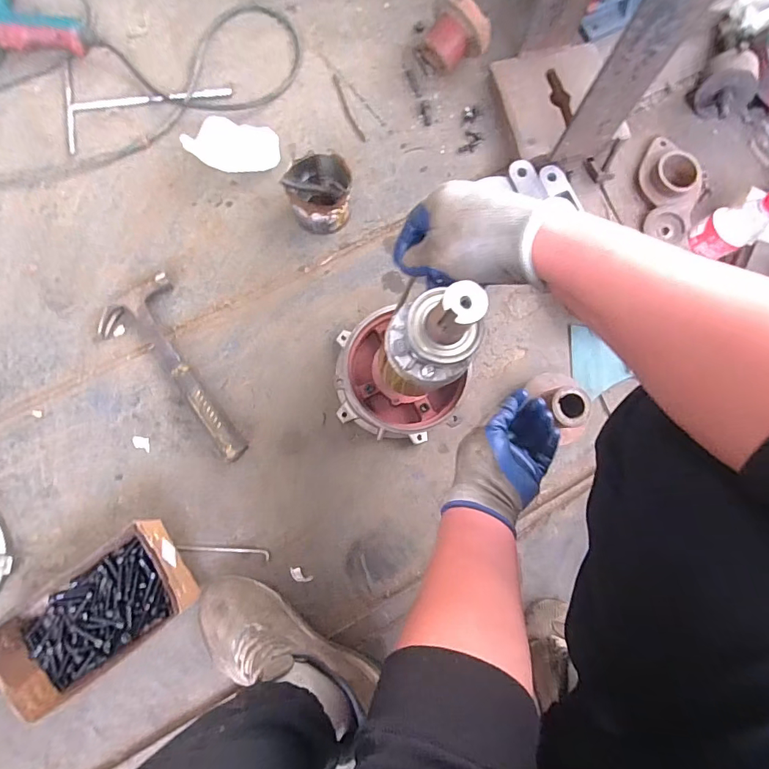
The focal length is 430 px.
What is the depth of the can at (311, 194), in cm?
69.5
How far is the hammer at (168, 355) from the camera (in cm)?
66.1
